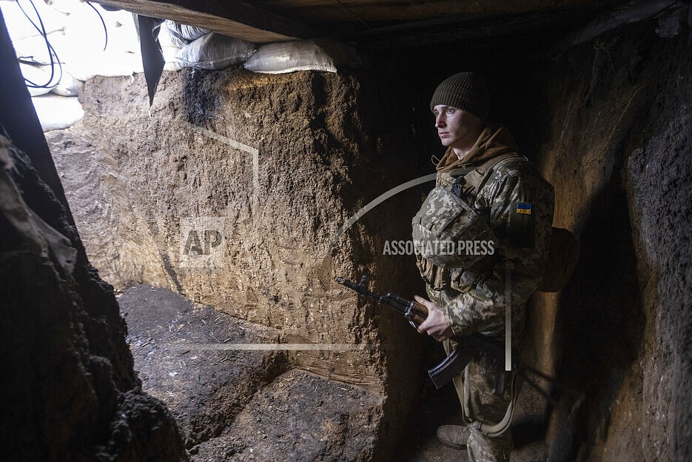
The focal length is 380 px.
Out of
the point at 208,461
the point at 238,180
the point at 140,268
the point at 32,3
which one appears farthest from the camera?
the point at 140,268

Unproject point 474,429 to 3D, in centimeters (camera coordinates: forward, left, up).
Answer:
(201, -68, -105)

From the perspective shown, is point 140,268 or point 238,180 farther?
point 140,268

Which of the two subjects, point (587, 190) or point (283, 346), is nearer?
point (587, 190)

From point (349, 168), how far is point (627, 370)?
1.52 m

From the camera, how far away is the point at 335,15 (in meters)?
1.73

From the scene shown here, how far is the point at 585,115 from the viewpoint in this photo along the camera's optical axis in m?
1.92

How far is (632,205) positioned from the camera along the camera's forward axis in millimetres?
1510

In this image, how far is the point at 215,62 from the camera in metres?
2.03

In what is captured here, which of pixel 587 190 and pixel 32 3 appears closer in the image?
pixel 32 3

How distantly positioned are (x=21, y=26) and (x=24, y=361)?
254 cm

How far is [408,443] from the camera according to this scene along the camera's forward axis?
8.27ft

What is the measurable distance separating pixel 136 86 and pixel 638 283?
2914mm

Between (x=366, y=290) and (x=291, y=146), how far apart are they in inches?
34.1

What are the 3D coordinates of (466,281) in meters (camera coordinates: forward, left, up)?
(1.67, -0.53, -0.22)

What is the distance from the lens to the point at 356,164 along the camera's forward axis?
2087 millimetres

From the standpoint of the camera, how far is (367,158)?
7.03ft

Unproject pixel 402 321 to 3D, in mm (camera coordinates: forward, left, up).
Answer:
(2479, -372, -595)

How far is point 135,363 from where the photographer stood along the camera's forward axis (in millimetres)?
2203

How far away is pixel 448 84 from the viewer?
1.64 m

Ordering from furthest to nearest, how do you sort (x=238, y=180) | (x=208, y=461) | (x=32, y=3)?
(x=238, y=180) > (x=208, y=461) > (x=32, y=3)

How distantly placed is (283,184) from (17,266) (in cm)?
137

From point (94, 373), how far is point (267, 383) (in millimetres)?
1458
